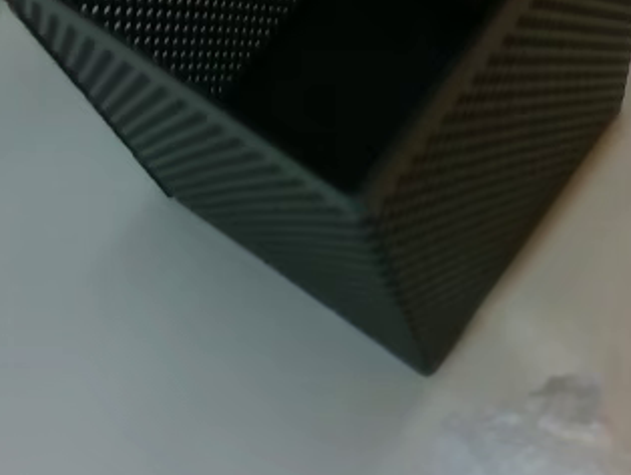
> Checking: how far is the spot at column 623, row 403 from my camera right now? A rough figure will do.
Roughly 237 mm
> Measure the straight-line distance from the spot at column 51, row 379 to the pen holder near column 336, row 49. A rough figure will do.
Roughly 92 mm
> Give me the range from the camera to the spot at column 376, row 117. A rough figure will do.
Roughly 259 mm
